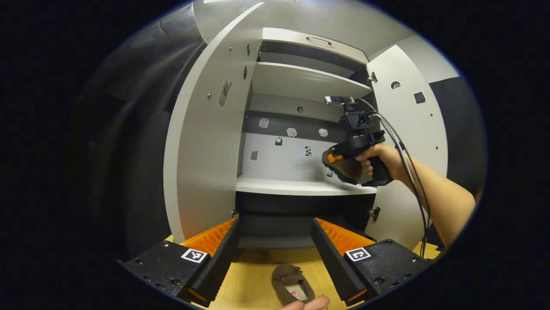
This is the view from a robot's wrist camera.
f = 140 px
Out of pixel [271, 227] and the cabinet at [301, 130], closest to the camera is pixel [271, 227].
Looking at pixel [289, 229] and pixel [289, 113], what sits nearer the lens is pixel [289, 229].
The camera is separated from pixel [158, 125] by 0.481 metres.
From the look of it, pixel [286, 79] is 0.480 metres from the camera.
Pixel [375, 136] is at a depth of 0.250 metres.
The camera is separated from pixel [263, 196] by 0.605 metres.
